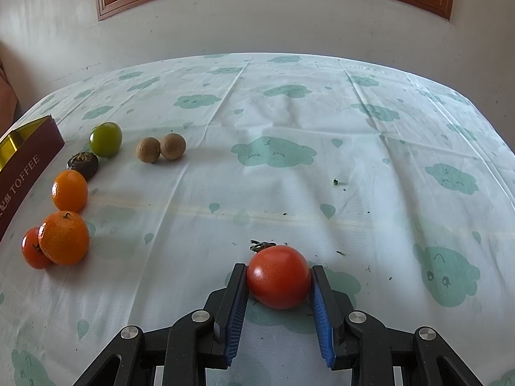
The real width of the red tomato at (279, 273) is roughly 1.1 in.
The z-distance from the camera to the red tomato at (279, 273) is 3.9 in.
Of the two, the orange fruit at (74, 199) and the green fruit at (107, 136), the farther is the green fruit.
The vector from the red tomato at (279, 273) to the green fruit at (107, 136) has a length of 8.1 in.
